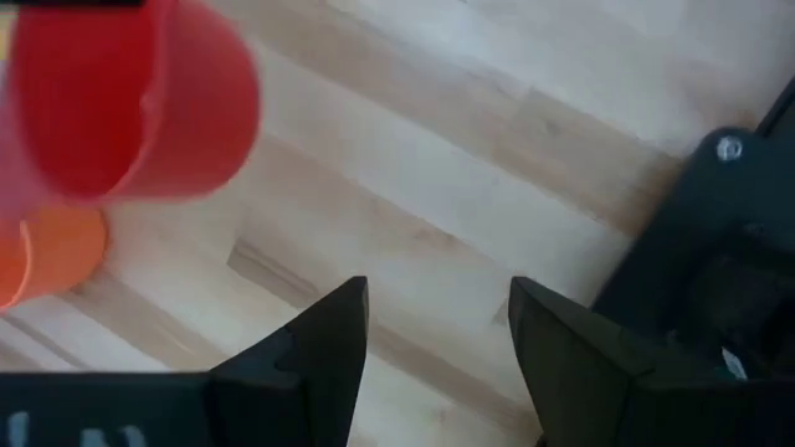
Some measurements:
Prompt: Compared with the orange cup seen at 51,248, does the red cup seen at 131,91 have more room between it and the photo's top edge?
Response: no

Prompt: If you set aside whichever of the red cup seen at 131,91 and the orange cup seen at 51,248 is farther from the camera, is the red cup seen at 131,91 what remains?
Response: yes

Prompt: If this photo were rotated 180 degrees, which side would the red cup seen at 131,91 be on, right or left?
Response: right

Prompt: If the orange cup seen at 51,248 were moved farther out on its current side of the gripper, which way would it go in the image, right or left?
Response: left

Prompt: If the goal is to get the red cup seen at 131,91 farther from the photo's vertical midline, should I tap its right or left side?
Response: right

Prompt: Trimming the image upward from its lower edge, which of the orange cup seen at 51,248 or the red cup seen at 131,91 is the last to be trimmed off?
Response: the red cup

